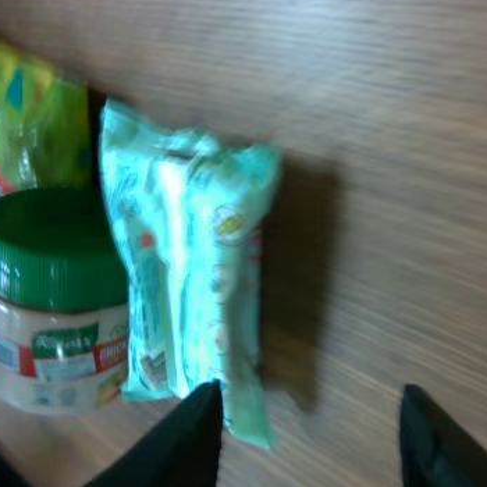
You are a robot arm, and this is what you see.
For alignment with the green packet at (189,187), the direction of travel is left.
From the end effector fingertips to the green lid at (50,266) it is 120 millimetres.
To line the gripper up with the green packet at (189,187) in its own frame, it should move 39 millimetres left and 26 millimetres up.
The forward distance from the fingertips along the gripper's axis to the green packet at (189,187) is 66 millimetres.
